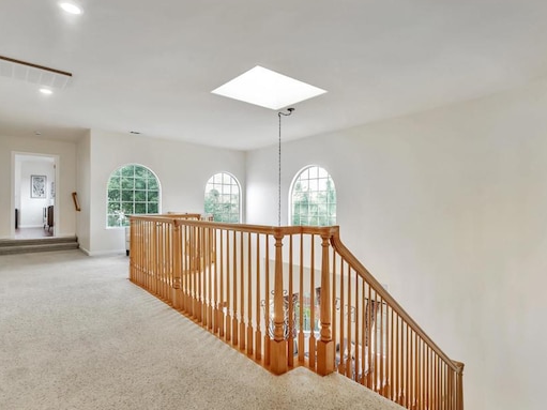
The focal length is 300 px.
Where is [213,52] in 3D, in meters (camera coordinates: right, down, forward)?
(-0.57, -1.45, 2.88)

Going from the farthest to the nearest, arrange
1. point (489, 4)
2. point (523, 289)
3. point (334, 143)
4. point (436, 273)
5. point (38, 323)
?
point (334, 143), point (436, 273), point (523, 289), point (38, 323), point (489, 4)

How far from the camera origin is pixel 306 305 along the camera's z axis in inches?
308

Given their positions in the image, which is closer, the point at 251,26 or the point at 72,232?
the point at 251,26

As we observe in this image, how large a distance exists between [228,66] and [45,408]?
3.06m

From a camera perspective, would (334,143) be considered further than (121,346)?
Yes

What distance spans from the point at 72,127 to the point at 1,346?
4904 millimetres

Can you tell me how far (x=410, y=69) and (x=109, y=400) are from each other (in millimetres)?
3783

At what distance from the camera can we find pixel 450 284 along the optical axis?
4271 millimetres

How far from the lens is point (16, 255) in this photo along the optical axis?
591 centimetres

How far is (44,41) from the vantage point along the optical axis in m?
2.69

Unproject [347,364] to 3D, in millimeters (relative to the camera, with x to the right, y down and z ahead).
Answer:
(520, 1123, 2080)

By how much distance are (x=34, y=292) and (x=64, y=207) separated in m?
4.49

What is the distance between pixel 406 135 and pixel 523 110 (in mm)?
1526

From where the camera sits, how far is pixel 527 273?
11.5 feet

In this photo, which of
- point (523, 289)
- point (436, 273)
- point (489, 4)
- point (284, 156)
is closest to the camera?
point (489, 4)

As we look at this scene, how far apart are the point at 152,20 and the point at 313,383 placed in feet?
9.45

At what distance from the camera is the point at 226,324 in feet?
7.65

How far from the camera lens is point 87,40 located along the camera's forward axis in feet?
8.76

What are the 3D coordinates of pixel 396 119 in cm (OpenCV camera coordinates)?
(205, -142, 500)

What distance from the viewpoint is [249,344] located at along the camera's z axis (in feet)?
6.97

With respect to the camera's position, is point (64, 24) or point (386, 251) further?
point (386, 251)

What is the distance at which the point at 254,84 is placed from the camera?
164 inches
